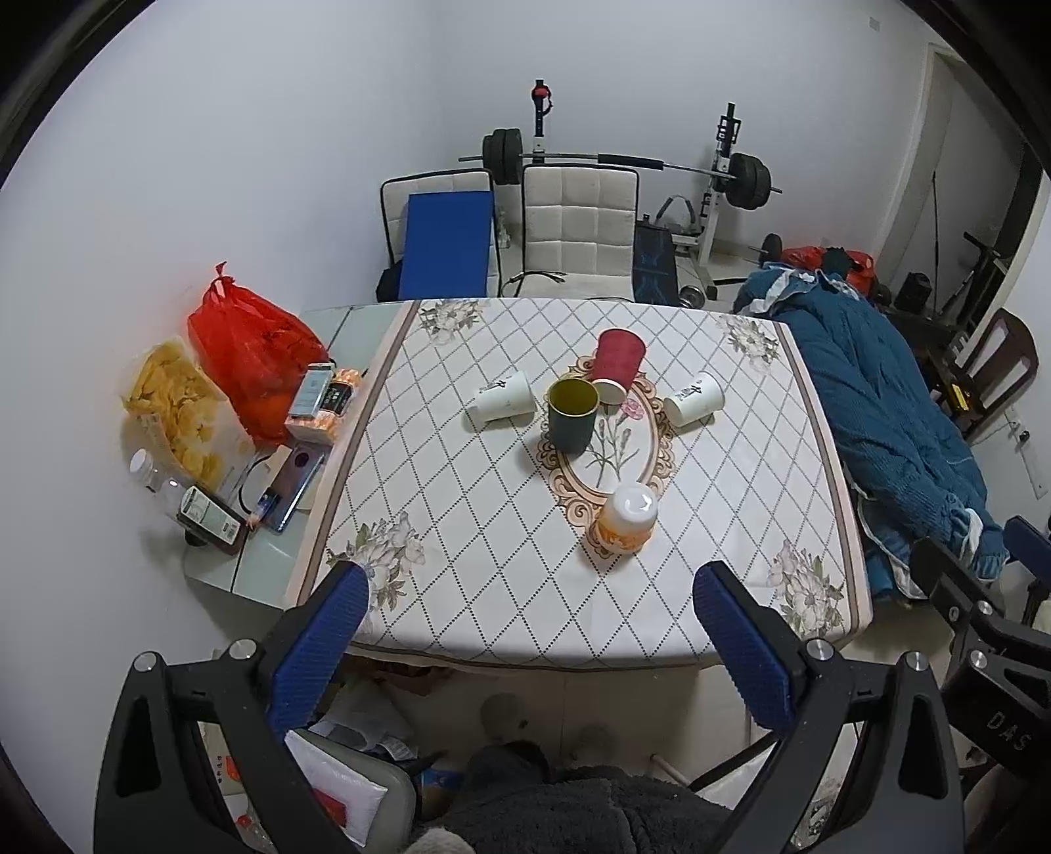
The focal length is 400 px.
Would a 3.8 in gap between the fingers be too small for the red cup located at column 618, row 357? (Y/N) N
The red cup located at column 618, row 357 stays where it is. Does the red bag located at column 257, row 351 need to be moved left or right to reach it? Right
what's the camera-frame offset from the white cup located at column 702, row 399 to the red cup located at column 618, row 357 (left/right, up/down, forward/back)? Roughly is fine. Left: 5 in, then up: 3 in, then forward: 2 in
